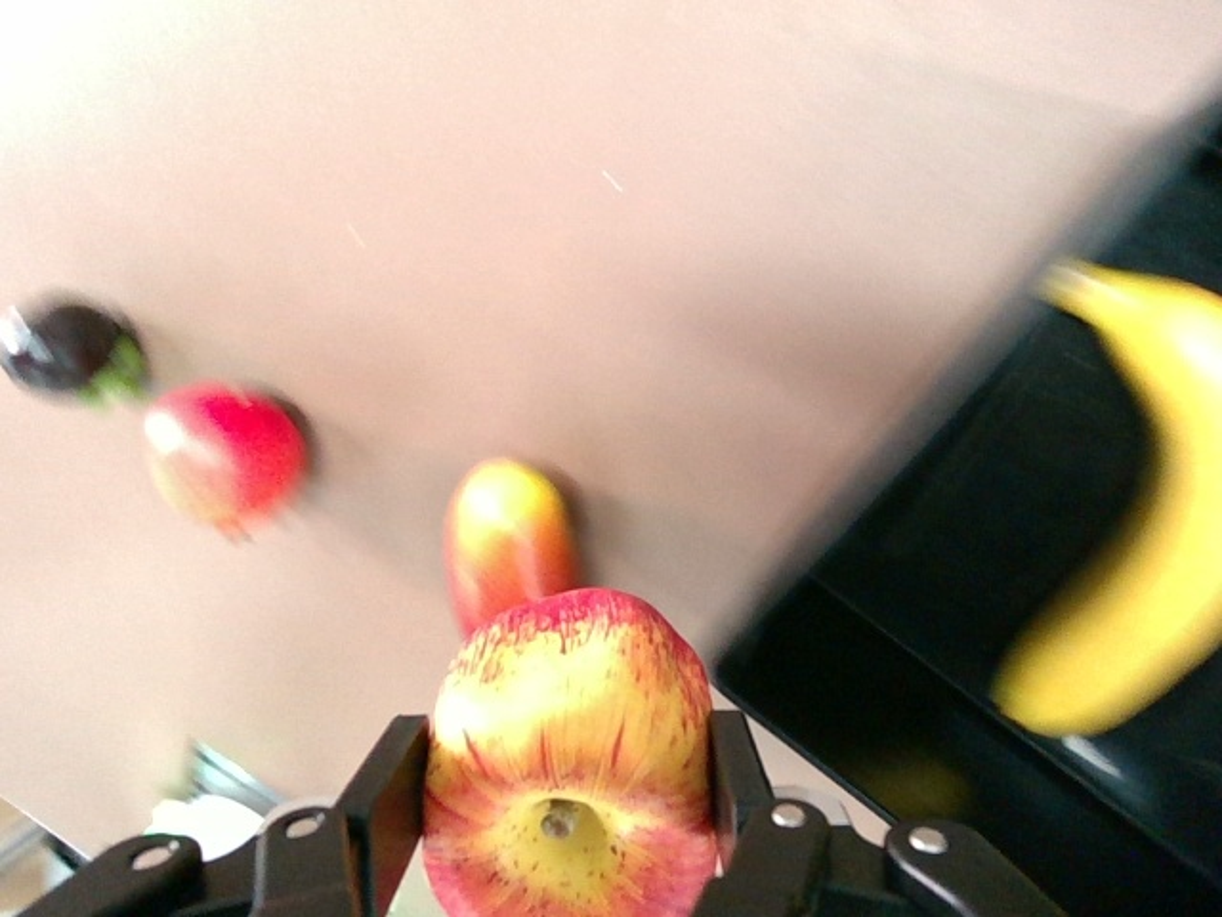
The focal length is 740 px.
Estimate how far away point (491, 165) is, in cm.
33.9
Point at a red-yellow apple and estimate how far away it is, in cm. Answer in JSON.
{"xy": [568, 755], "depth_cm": 14.6}
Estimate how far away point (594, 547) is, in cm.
39.1
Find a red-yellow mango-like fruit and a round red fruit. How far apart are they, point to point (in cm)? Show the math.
Red-yellow mango-like fruit: pixel (510, 541), depth ≈ 35.4 cm
Round red fruit: pixel (226, 457), depth ≈ 38.7 cm
Offset in the image plane ≈ 16.0 cm
Depth offset = 38.7 − 35.4 = 3.3 cm
Total distance = √(offset in the image plane² + depth offset²) = √(16.0² + 3.3²) = 16.3 cm
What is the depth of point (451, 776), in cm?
15.0
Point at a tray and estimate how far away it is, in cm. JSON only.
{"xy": [917, 660], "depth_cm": 34.5}
